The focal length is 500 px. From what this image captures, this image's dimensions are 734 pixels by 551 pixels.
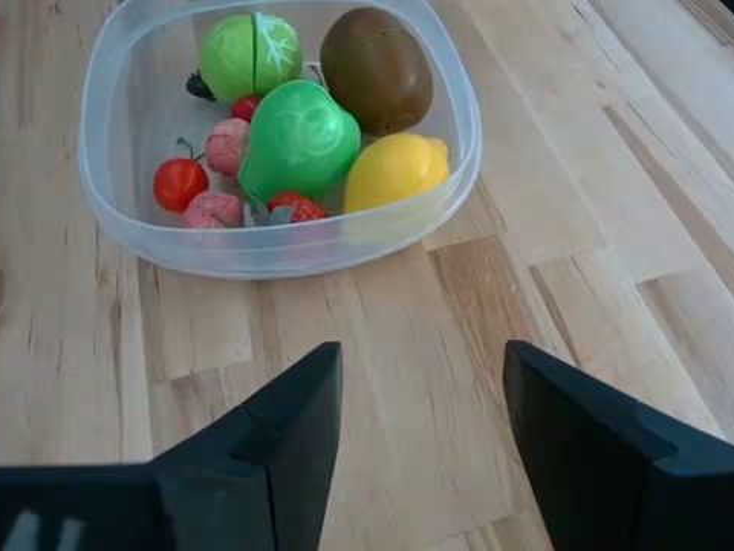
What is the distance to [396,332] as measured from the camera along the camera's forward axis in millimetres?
217

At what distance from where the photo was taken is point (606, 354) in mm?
213

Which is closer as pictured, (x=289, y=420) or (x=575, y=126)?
(x=289, y=420)

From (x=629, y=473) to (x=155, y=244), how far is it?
186 millimetres

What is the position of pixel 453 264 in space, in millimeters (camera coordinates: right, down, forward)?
(41, -5, 234)

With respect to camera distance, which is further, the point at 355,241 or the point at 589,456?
the point at 355,241

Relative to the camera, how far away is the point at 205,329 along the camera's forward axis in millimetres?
216

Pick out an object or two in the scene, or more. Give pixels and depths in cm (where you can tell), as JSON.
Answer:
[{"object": "clear round tupperware", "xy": [285, 250]}, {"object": "yellow lemon", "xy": [396, 169], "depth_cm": 20.7}, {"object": "brown kiwi", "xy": [376, 68], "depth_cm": 22.7}]

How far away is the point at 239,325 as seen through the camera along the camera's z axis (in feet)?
0.714

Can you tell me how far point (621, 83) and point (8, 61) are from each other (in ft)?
1.201

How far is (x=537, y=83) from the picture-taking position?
0.972ft

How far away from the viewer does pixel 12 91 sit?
0.285 metres

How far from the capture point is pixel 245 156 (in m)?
0.221

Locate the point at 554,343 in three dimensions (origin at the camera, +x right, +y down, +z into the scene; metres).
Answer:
(0.082, 0.030, 0.215)

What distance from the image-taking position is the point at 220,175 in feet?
0.831

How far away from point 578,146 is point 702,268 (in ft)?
0.296

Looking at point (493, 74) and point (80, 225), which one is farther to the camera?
point (493, 74)

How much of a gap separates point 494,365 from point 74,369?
0.575 feet
